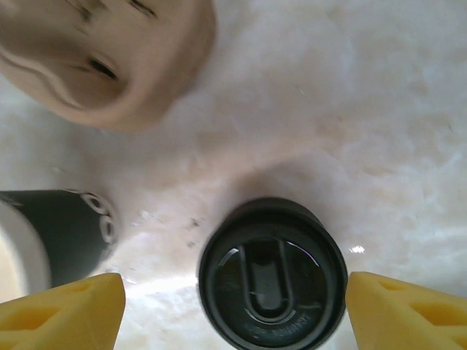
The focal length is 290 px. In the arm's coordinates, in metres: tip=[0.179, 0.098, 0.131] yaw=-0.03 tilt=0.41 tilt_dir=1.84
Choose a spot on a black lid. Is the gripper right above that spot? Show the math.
Black lid: at (273, 271)
Going straight down, the gripper lands at: (251, 230)
Offset right in the image ~ 0.013 m
Offset up in the image ~ -0.021 m
Image right, in the arm's axes = (cos(yaw), sin(yaw)) = (cos(-0.03), sin(-0.03)) = (1.000, -0.030)
Image up, in the arm's axes = (-sin(yaw), cos(yaw)) = (0.030, 1.000)
Move = offset right * image right + offset up * image up = 0.013 * (1.000, -0.030) + (-0.021) * (0.030, 1.000) = (0.012, -0.021) m
New position = tip + move = (0.179, 0.098) + (0.012, -0.021) = (0.191, 0.077) m
Distance to move = sqrt(0.012**2 + (-0.021)**2) = 0.024 m
Lined up (within 0.02 m)? 0.024 >= 0.02, so no
